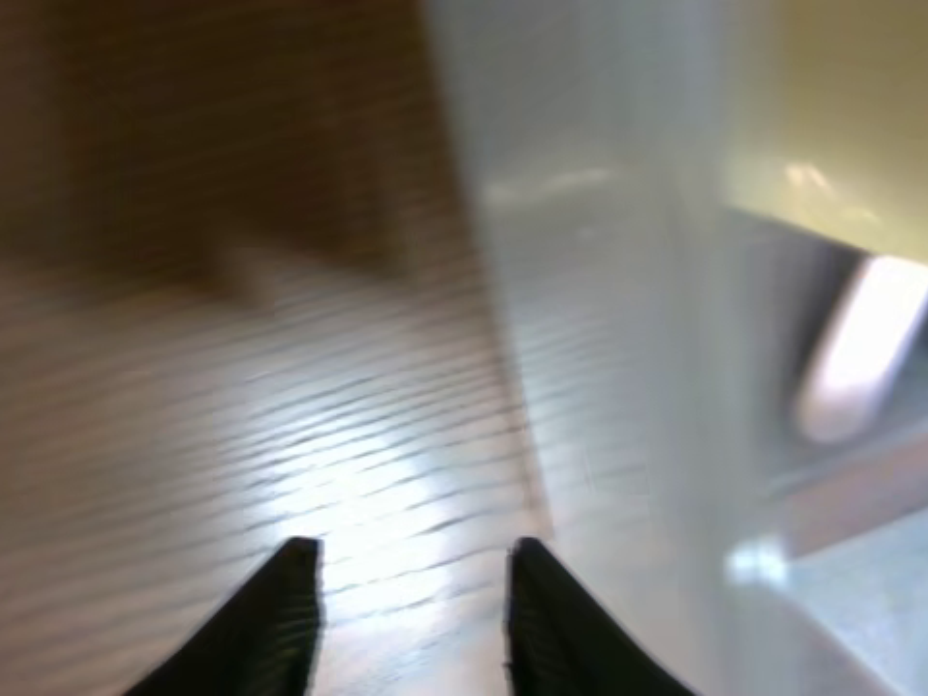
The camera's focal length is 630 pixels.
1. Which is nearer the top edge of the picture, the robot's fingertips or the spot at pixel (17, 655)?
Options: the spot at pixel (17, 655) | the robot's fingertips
the robot's fingertips
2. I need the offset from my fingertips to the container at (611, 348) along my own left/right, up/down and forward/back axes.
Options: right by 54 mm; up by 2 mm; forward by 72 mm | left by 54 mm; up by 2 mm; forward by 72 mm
right by 54 mm; up by 2 mm; forward by 72 mm
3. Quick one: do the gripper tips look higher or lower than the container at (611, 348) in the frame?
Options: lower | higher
lower
